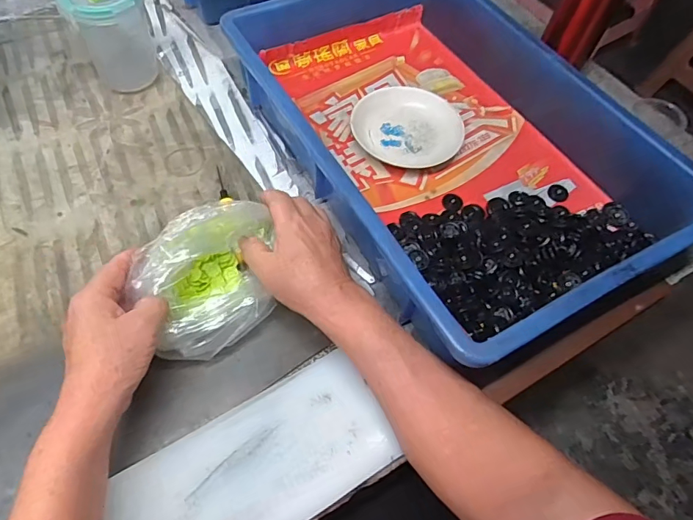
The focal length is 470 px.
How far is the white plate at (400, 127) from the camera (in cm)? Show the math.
Edges: (350, 127), (464, 127)
Actual span ≈ 12.5 cm
Apparent span = 464 - 350 = 114 px
Depth = focal length × actual span / apparent span = 470 × 12.5 / 114 = 51.5 cm
